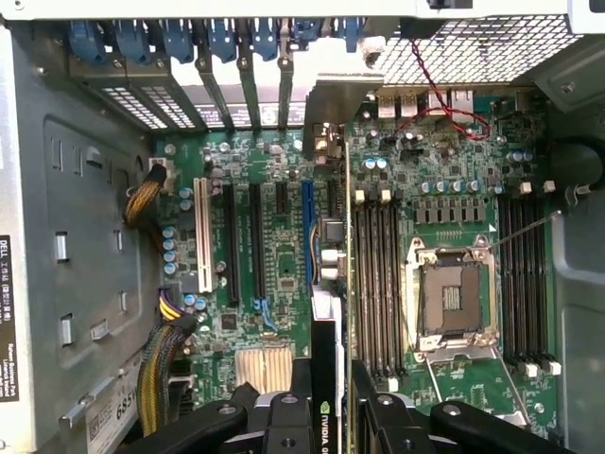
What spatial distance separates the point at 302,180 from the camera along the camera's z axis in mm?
295

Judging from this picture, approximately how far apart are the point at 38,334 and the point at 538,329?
34.8cm

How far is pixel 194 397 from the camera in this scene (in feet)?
0.96

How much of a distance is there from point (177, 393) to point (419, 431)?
9.30 inches

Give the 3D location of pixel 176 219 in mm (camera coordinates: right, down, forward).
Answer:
(-98, -9, 289)

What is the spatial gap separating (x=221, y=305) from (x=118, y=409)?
0.10 meters

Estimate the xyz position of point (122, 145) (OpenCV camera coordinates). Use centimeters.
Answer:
(-11.9, -5.7, 24.4)

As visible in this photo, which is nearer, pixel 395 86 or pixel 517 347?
pixel 395 86

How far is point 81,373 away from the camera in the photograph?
0.18m

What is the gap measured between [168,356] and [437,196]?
232 millimetres

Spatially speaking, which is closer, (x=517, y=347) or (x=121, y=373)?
(x=121, y=373)

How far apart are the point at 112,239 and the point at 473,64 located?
0.25 meters

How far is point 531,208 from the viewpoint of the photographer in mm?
308

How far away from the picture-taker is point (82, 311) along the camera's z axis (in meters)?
0.18

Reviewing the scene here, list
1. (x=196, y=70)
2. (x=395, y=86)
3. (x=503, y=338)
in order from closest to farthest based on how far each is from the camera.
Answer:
(x=196, y=70)
(x=395, y=86)
(x=503, y=338)

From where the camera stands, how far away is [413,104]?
0.29 meters

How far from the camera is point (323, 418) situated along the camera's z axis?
116mm

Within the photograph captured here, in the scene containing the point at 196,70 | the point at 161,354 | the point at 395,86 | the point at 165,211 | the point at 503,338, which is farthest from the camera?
the point at 503,338

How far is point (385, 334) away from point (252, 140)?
0.19 meters

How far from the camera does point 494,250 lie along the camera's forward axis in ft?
1.01

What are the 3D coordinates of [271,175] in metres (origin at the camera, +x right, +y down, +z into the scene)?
(-0.024, -0.044, 0.296)

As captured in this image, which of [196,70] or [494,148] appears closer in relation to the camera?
[196,70]

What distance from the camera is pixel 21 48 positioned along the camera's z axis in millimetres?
148
